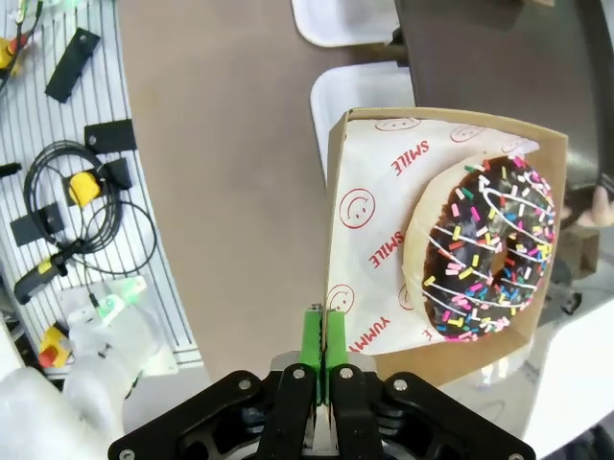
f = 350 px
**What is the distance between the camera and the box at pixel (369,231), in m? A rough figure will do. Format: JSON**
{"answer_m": 0.16}

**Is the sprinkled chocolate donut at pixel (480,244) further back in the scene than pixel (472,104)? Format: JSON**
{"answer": false}

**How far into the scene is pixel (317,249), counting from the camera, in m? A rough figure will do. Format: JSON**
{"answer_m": 0.52}

